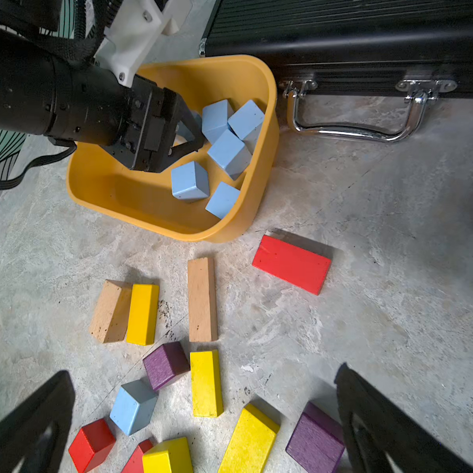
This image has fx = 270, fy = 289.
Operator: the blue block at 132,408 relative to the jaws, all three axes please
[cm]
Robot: Go 6.2 centimeters left, 16.0 centimeters down and 9.2 centimeters forward.
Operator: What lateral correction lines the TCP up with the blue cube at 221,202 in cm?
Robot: That's 2.1 centimeters right.
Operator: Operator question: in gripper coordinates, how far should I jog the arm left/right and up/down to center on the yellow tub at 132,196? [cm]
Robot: To line the gripper up with the yellow tub at 132,196 in its own frame, it should move 8.7 centimeters left and 2.5 centimeters down.
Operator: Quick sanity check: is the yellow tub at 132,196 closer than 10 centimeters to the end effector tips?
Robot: No
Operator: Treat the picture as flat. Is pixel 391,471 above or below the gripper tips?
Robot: In the picture, pixel 391,471 is below the gripper tips.
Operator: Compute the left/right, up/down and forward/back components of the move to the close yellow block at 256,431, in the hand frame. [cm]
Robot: The fingertips need to go 4.5 centimeters right, 13.7 centimeters down and 6.1 centimeters forward.
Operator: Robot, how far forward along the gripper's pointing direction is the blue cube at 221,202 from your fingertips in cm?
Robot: Approx. 17.3 centimeters.
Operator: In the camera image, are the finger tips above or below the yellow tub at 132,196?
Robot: In the camera image, the finger tips are below the yellow tub at 132,196.
